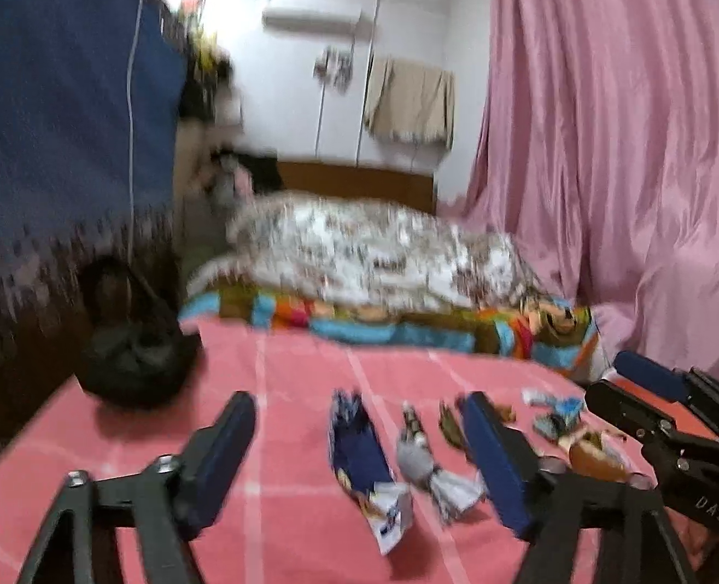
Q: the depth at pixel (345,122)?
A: 2525 mm.
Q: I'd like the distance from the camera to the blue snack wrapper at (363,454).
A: 205 mm.
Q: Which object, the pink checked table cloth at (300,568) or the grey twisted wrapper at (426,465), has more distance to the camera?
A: The grey twisted wrapper.
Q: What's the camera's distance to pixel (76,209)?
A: 671 mm.
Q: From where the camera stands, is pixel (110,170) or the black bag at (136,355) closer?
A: The black bag at (136,355).
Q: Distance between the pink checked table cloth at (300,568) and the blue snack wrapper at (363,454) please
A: 91 mm.
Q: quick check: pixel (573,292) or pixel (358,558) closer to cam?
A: Pixel (358,558).
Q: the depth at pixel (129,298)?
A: 1084 mm.
